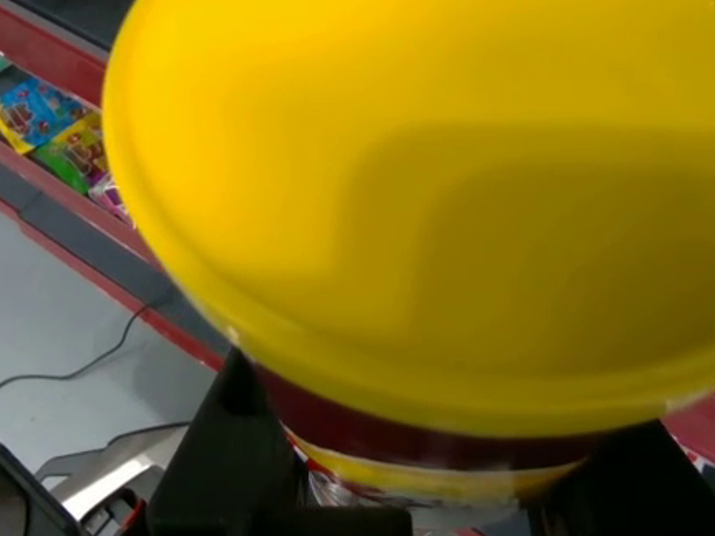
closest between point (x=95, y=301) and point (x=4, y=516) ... point (x=4, y=516)
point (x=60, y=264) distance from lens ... 1.3m
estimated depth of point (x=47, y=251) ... 1.3m
